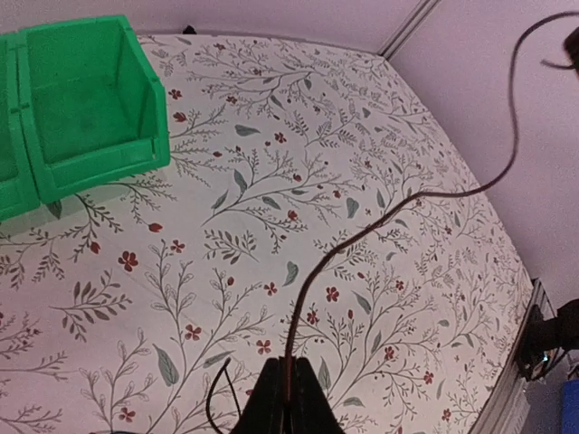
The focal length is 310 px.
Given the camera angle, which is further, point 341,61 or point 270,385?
point 341,61

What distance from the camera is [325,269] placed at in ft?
1.038

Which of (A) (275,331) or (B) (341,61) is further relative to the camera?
(B) (341,61)

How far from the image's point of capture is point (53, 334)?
0.573ft

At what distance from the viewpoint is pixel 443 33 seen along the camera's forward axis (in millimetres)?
629

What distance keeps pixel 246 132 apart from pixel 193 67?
0.130m

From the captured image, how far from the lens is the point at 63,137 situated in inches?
9.64

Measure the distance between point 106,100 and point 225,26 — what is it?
0.958ft

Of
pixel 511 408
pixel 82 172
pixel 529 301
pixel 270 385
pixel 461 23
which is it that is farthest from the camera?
pixel 461 23

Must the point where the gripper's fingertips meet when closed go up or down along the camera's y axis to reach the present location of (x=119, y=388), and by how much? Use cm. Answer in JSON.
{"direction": "down", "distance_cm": 7.9}

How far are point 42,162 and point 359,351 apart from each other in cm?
33.0

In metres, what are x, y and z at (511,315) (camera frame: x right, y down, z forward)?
(0.427, 0.194, 0.457)

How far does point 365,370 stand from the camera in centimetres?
28.0

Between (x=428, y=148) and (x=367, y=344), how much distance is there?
1.427 feet

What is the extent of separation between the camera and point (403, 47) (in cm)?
73.0

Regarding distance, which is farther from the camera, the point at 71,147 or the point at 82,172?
the point at 71,147

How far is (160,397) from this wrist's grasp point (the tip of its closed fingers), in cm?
16.3

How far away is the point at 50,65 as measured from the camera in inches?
9.40

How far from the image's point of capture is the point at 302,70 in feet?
1.618

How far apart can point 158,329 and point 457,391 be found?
0.368 m

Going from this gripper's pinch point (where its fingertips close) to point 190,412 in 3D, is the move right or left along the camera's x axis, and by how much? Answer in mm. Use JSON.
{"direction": "left", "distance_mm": 74}

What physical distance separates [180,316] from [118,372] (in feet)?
0.227

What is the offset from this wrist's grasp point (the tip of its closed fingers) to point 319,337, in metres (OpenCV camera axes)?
(0.031, 0.067, 0.183)

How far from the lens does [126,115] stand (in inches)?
11.38

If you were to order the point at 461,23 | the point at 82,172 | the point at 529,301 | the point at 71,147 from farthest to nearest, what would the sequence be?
1. the point at 461,23
2. the point at 529,301
3. the point at 71,147
4. the point at 82,172

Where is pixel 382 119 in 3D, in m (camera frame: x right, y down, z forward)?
(0.176, -0.171, 0.532)

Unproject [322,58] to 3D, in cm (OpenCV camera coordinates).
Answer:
(7.1, -30.4, 55.3)
